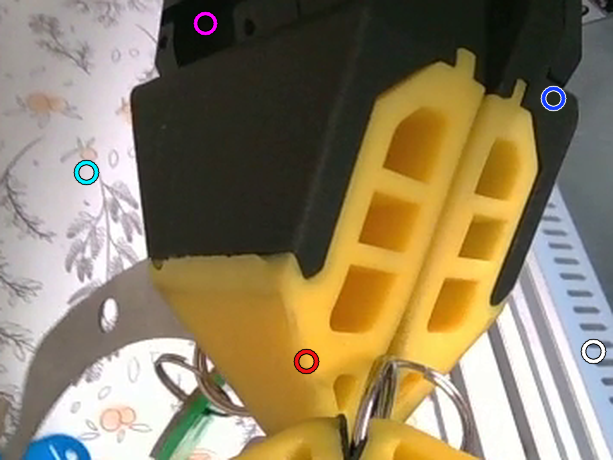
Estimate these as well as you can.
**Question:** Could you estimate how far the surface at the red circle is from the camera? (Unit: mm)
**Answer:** 92 mm, roughly.

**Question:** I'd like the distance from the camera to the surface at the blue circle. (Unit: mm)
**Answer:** I'd say 110 mm.

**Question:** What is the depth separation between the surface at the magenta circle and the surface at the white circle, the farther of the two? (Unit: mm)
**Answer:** Roughly 241 mm.

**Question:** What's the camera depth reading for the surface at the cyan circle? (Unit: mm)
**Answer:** Its depth is about 340 mm.

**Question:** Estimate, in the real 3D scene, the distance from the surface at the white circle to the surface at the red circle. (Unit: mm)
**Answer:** Somewhere around 319 mm.

